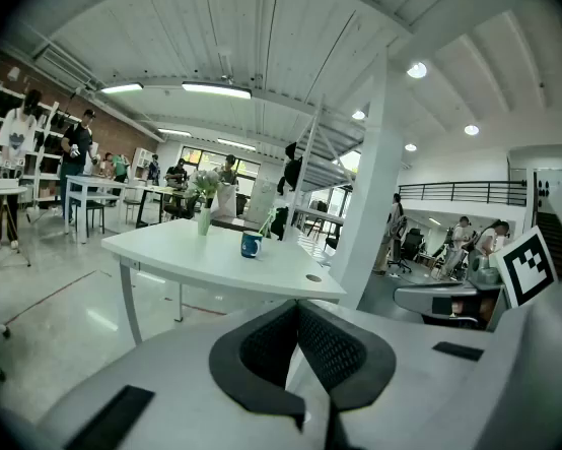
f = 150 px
Is the spot at pixel 182,105 nearer the camera than the spot at pixel 278,161 is? Yes
Estimate, in the real 3D scene, the distance from the spot at pixel 251,94 to the spot at pixel 278,161. Give it in feet. Use a full sentence. Taking depth into account, the spot at pixel 251,94 and the spot at pixel 278,161 are 12.3 feet apart.
Tell me: the spot at pixel 251,94 or the spot at pixel 226,244, which is nearer the camera? Use a full sentence. Comparing the spot at pixel 251,94 and the spot at pixel 226,244, the smaller distance from the camera belongs to the spot at pixel 226,244.
Does the spot at pixel 362,170 lie farther from the camera than the spot at pixel 206,137? No
How far apart, point to point, are the spot at pixel 226,244 and the spot at pixel 206,137, in feet? Use a full sentence. A straight line from the spot at pixel 226,244 to the spot at pixel 206,137 would be 19.5 feet long.
Along the viewing direction, how far away is the spot at pixel 258,154, in feet? Use a full sentence. The distance from the camera to the spot at pixel 258,154 comes out to 18.4 feet.
I need the actual distance from the spot at pixel 182,105 to the spot at pixel 362,170, not the on-screen one. Give it in feet. Use a full sentence. The actual distance between the spot at pixel 182,105 and the spot at pixel 362,170 is close to 16.2 feet.
